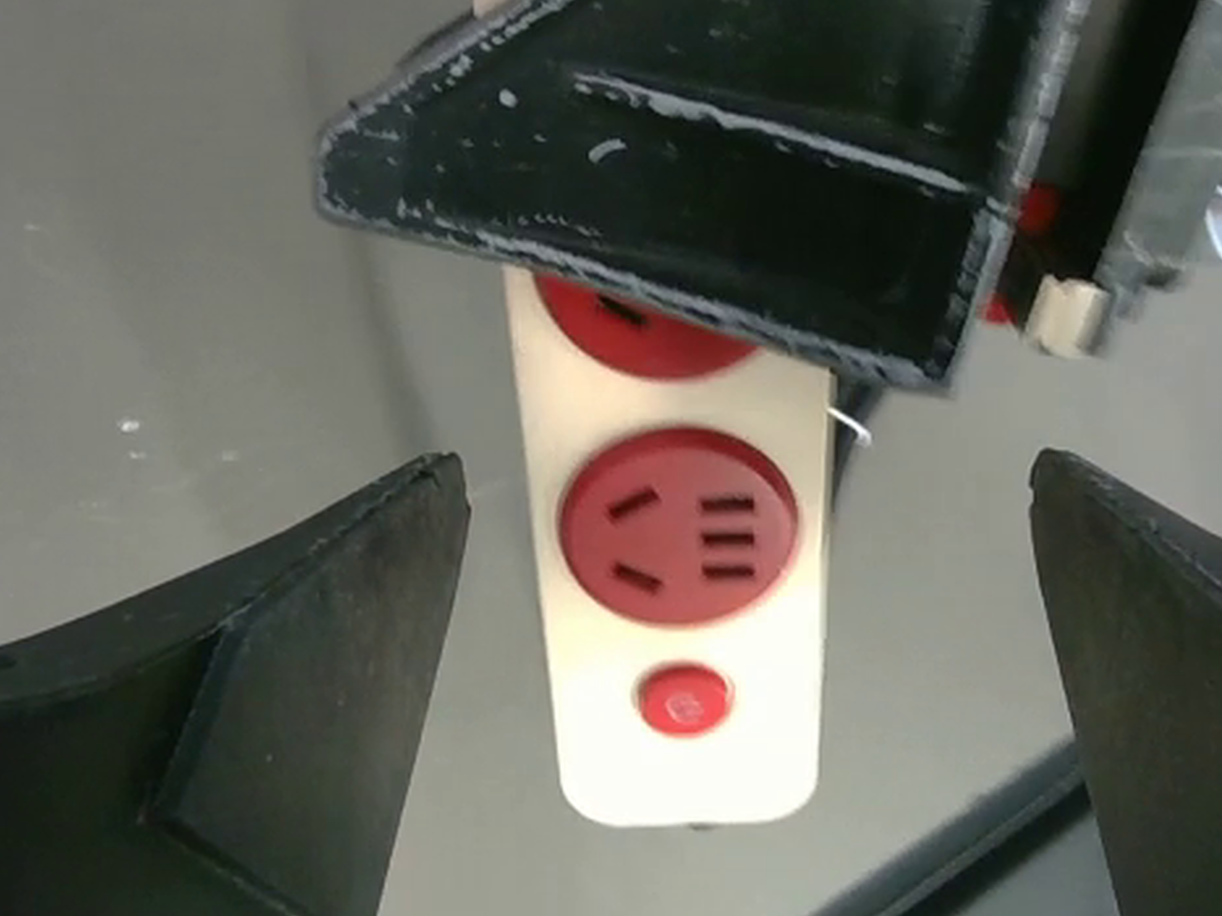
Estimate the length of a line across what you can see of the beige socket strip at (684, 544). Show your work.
True size ≈ 4.5 cm
Edges: (536, 550), (826, 540)
Apparent size = √((826 - 536)² + (550 - 540)²) = 290 px
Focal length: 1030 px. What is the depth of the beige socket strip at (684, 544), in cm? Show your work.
Depth = focal length × true size / apparent size = 1030 × 4.5 / 290 = 16.0 cm
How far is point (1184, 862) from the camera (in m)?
0.096
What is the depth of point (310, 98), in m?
0.234
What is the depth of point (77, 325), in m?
0.215
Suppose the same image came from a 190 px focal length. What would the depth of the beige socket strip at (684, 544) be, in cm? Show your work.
Depth = focal length × true size / apparent size = 190 × 4.5 / 290 = 2.9 cm
